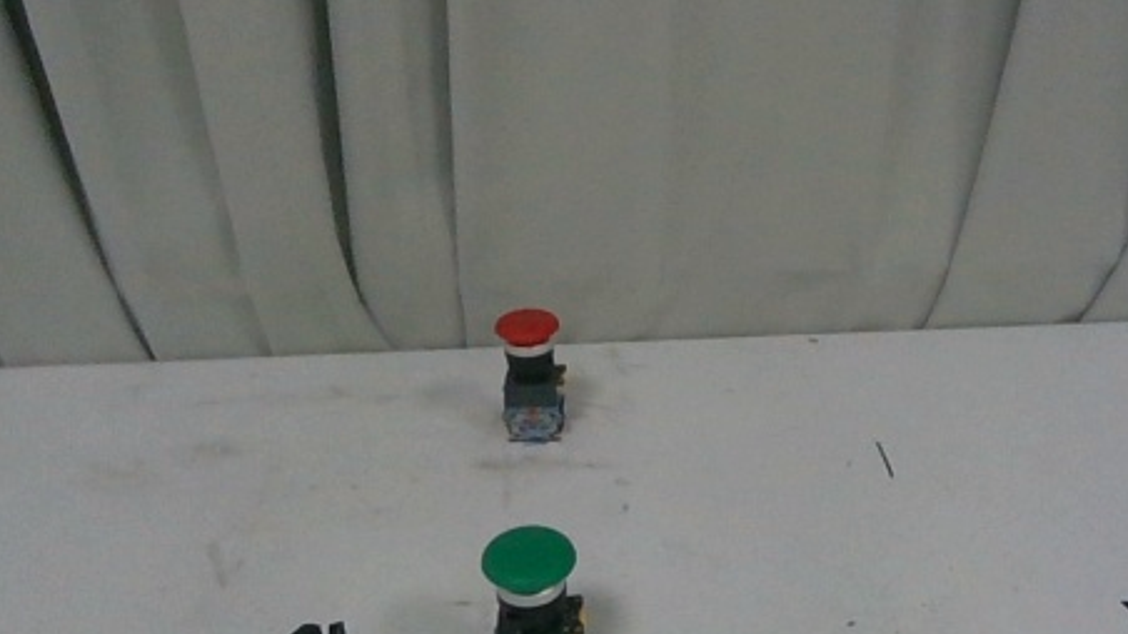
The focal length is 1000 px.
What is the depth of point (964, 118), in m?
0.62
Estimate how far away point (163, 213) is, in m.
0.63
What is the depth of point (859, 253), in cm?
67.3
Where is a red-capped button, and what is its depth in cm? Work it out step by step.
Location: (527, 325)
Edge pixels: (495, 326), (557, 326)
Span in pixels = 557 - 495 = 62 px
Actual span ≈ 3.6 cm
Distance = focal length × actual span / span in pixels = 1000 × 3.6 / 62 = 58.1 cm
